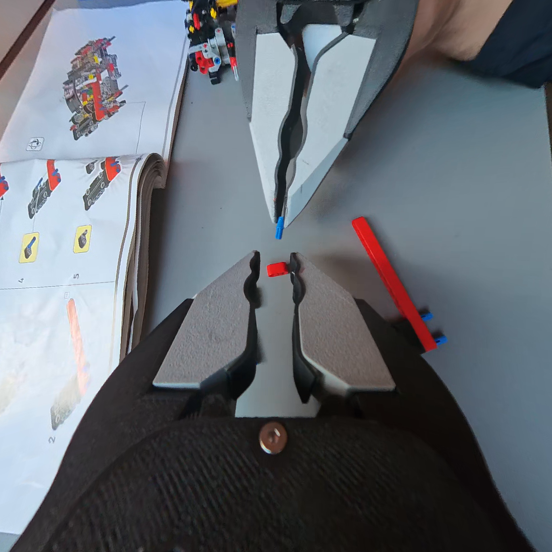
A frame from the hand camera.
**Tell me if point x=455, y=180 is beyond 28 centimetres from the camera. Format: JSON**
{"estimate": false}

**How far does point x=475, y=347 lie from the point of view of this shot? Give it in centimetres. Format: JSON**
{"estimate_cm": 15.0}

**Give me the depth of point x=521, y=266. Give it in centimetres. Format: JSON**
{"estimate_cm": 16.0}

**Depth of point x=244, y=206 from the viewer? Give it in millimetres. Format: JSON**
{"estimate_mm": 198}

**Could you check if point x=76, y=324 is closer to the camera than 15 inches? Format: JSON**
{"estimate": true}

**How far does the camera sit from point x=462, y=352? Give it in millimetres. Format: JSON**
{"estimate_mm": 150}

